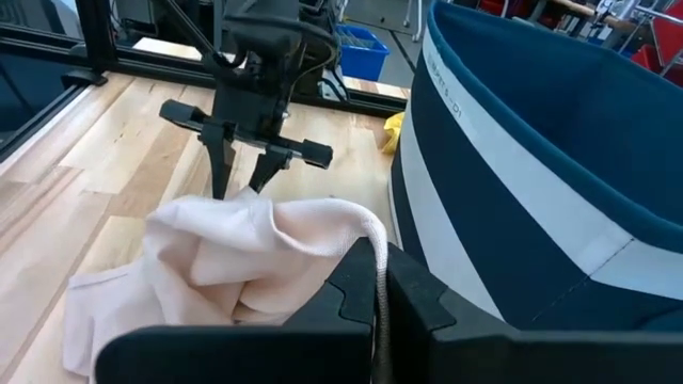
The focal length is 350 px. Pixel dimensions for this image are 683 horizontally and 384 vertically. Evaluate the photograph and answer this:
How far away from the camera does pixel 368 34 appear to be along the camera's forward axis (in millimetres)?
2319

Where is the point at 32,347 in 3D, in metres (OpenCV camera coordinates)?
(-0.249, 0.124, 0.275)

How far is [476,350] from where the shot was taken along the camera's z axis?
0.045 metres

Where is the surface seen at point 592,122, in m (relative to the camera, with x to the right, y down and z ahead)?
(0.313, -0.088, 0.427)

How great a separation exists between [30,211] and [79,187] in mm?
53

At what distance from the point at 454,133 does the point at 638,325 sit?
0.500 feet

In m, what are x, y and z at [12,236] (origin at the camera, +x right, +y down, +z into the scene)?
(-0.329, 0.043, 0.342)

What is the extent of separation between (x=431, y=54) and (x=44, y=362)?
40.2cm

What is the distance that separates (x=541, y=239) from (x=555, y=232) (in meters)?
0.012

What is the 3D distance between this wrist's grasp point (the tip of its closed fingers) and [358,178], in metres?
0.439

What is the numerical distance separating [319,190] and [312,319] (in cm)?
44.6

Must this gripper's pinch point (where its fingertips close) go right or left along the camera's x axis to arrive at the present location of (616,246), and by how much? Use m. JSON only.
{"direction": "right", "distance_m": 0.106}

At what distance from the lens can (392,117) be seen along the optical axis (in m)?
0.655

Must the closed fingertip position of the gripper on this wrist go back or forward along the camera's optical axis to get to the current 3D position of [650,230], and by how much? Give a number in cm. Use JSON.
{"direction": "forward", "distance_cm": 2.2}

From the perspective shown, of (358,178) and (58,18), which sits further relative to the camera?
(58,18)

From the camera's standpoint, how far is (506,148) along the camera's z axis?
0.196 m

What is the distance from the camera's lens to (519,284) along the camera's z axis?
205mm

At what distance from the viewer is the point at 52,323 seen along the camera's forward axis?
29.1 centimetres

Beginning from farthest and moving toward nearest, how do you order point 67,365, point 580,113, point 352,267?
point 580,113
point 67,365
point 352,267

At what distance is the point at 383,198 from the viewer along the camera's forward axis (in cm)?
52.3

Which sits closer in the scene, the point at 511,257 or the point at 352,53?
the point at 511,257

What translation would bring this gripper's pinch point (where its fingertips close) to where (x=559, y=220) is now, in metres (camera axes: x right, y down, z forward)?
(0.096, -0.005, 0.059)

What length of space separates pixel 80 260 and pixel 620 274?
1.403 ft

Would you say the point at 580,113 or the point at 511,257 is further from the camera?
the point at 580,113

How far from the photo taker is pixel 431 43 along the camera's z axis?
302 mm

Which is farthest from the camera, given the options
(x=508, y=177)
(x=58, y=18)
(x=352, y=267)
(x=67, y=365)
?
(x=58, y=18)

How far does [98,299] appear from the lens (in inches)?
12.24
